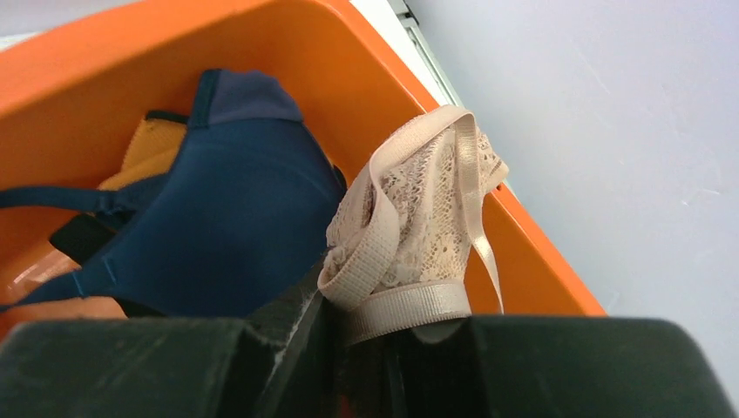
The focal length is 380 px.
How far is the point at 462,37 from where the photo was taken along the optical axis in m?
0.416

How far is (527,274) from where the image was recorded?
268 millimetres

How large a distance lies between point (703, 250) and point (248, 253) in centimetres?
37.9

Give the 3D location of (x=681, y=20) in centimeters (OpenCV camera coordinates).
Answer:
(23.1, -13.8, 27.4)

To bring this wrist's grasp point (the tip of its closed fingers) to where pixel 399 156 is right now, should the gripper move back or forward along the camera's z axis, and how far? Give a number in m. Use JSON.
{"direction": "back", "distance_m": 0.053}

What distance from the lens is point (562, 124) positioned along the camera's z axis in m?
0.373

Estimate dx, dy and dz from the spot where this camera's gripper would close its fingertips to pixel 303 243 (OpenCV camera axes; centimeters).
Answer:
(-3.4, 0.2, 7.2)

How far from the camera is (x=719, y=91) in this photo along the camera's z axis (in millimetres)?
275

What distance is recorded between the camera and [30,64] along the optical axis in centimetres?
15.4

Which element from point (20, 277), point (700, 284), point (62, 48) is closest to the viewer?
point (62, 48)

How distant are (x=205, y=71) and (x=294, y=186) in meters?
0.082

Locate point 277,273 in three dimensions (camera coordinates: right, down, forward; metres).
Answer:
(-0.049, 0.036, 0.210)

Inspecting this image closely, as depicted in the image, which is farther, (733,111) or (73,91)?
(733,111)

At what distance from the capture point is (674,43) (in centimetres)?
28.2

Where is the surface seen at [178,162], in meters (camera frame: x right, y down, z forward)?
(-0.096, -0.023, 0.191)

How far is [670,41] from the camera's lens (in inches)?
11.15

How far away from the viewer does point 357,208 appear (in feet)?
0.309

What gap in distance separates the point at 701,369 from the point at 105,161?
0.246 meters

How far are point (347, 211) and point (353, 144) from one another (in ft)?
0.640

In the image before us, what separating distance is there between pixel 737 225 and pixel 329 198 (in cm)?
33.0

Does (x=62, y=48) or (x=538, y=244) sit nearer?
(x=62, y=48)

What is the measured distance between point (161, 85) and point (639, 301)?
467 millimetres

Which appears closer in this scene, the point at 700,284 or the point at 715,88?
the point at 715,88

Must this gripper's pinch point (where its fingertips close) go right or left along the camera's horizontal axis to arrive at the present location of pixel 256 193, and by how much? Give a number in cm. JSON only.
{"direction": "left", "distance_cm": 5.8}

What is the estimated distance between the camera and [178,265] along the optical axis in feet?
0.596

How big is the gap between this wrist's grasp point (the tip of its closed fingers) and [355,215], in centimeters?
5.7

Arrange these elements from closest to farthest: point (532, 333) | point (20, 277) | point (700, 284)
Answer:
1. point (532, 333)
2. point (20, 277)
3. point (700, 284)
